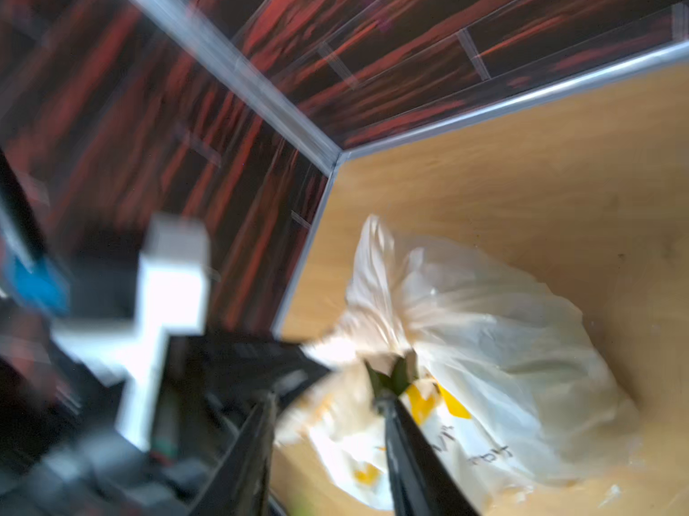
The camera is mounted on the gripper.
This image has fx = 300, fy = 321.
The left/right gap between the gripper fingers and the bag near (536, 415) measures 0.11 m to the right.
The camera is separated from the bag near (536, 415) by 0.17 m.
